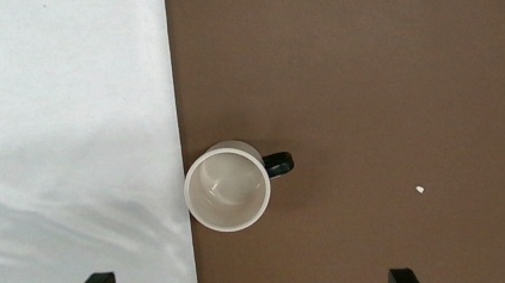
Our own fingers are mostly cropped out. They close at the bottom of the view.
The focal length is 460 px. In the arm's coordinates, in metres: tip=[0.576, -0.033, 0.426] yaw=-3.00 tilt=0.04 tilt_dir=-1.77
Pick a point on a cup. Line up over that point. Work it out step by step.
Cup: pixel (227, 184)
Going straight down, the gripper lands at: (268, 129)
Error right in the image ≈ -0.053 m
Error up in the image ≈ -0.068 m
Image right, in the arm's axes = (cos(yaw), sin(yaw)) = (cos(-3.00), sin(-3.00)) = (-0.990, -0.141)
Image up, in the arm's axes = (-sin(yaw), cos(yaw)) = (0.141, -0.990)
Move = error right × image right + error up × image up = -0.053 × (-0.990, -0.141) + (-0.068) × (0.141, -0.990) = (0.043, 0.075) m
New position = tip + move = (0.576, -0.033) + (0.043, 0.075) = (0.619, 0.042) m
Distance to move = √(0.043² + 0.075²) = 0.086 m
Lined up to begin with (within 0.02 m)? 0.086 ≥ 0.02, so no
